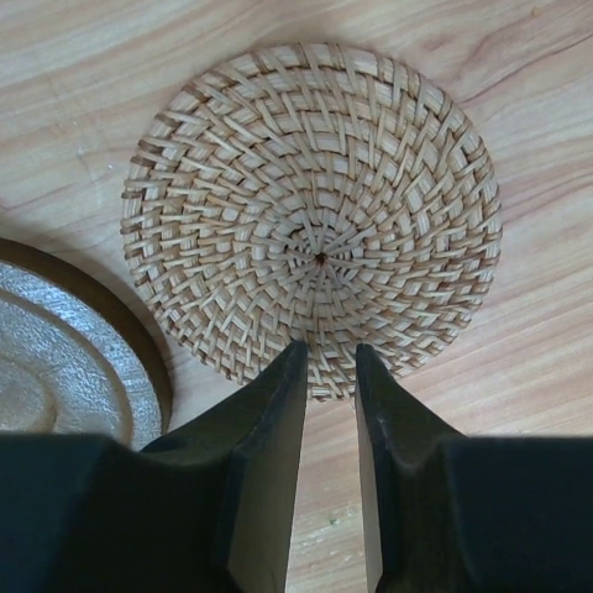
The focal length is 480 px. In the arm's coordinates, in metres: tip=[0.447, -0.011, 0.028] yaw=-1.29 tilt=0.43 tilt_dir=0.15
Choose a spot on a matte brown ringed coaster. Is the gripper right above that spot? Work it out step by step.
Matte brown ringed coaster: pixel (56, 358)
Where the gripper would land: (330, 349)
Offset right in the image ≈ -0.083 m
Offset up in the image ≈ 0.002 m
Image right, in the arm's axes = (cos(yaw), sin(yaw)) = (cos(-1.29), sin(-1.29)) = (0.277, -0.961)
Image up, in the arm's axes = (-sin(yaw), cos(yaw)) = (0.961, 0.277)
Move = offset right · image right + offset up · image up = -0.083 · (0.277, -0.961) + 0.002 · (0.961, 0.277) = (-0.021, 0.080) m
Goal = tip + move = (0.447, -0.011) + (-0.021, 0.080) = (0.426, 0.069) m
Distance to move = √((-0.021)² + 0.080²) = 0.083 m
Lined up (within 0.02 m)? 0.083 ≥ 0.02, so no
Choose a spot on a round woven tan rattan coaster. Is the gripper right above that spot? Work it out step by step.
Round woven tan rattan coaster: pixel (309, 197)
Where the gripper would land: (330, 349)
Offset right in the image ≈ -0.005 m
Offset up in the image ≈ 0.049 m
Image right, in the arm's axes = (cos(yaw), sin(yaw)) = (cos(-1.29), sin(-1.29)) = (0.277, -0.961)
Image up, in the arm's axes = (-sin(yaw), cos(yaw)) = (0.961, 0.277)
Move = offset right · image right + offset up · image up = -0.005 · (0.277, -0.961) + 0.049 · (0.961, 0.277) = (0.046, 0.018) m
Goal = tip + move = (0.447, -0.011) + (0.046, 0.018) = (0.493, 0.007) m
Distance to move = √(0.046² + 0.018²) = 0.049 m
Lined up (within 0.02 m)? 0.049 ≥ 0.02, so no
